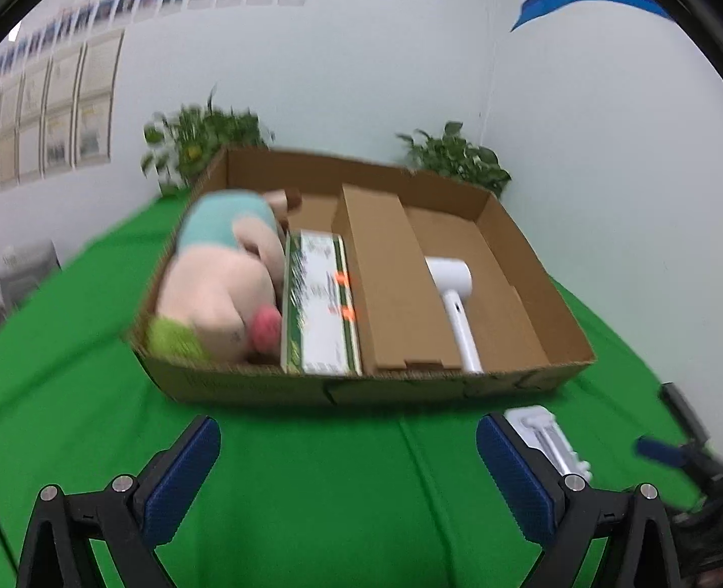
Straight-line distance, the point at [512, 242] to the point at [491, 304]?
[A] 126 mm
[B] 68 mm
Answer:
A
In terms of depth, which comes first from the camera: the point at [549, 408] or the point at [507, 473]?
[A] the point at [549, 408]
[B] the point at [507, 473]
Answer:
B
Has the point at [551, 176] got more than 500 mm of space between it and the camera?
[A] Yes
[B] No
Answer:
A
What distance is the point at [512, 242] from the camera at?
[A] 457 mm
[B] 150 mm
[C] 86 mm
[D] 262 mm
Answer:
A
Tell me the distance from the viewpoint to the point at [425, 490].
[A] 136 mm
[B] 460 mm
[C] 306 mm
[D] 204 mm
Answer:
D
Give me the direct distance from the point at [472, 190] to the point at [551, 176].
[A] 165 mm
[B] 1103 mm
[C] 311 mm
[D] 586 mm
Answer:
D
